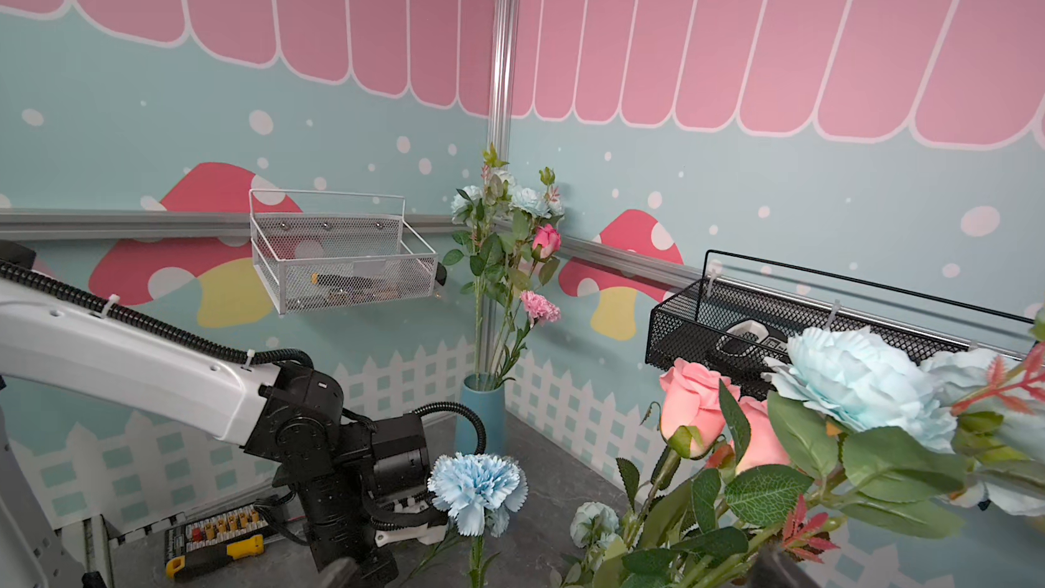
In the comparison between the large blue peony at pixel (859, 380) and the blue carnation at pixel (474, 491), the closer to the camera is the large blue peony.
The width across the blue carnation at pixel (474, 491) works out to 2.7 inches.
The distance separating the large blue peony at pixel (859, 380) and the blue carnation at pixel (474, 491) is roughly 8.9 inches.
